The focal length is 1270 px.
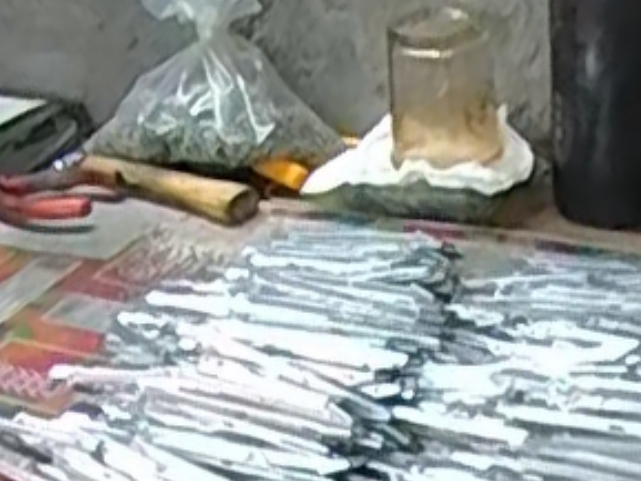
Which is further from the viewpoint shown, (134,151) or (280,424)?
(134,151)

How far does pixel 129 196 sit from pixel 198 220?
2.16 inches

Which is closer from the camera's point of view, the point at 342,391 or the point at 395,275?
the point at 342,391

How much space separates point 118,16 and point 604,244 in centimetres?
35.3

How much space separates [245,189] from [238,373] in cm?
21.4

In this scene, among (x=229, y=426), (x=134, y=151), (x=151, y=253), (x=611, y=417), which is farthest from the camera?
(x=134, y=151)

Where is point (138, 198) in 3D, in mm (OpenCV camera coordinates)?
(-105, -24, 729)

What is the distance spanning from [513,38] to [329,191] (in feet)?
0.429

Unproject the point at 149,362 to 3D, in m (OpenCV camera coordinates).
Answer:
(-0.074, 0.053, 0.542)

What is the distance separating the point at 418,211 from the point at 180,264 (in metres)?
0.131

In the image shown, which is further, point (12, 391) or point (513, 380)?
point (12, 391)

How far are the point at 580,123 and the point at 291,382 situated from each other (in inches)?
9.25

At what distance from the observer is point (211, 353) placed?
1.717 ft

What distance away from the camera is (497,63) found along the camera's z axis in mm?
701

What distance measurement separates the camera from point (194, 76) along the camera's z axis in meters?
0.735

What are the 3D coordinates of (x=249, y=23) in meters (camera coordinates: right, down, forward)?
(-0.042, -0.128, 0.748)

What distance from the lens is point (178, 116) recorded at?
2.407ft

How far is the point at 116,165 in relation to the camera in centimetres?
74.6

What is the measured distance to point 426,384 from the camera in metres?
0.495

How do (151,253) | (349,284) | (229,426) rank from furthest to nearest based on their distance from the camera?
1. (151,253)
2. (349,284)
3. (229,426)

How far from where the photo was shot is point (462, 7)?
0.679 m

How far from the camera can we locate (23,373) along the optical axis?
1.895 ft

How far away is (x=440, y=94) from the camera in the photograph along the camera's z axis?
0.687 m
